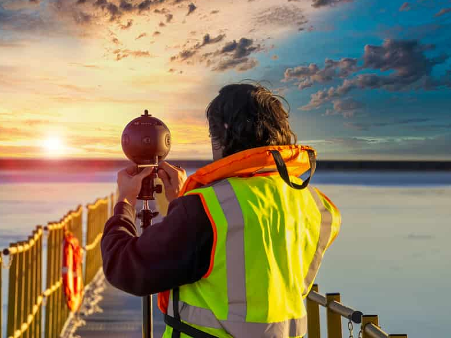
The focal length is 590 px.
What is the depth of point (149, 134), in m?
2.45
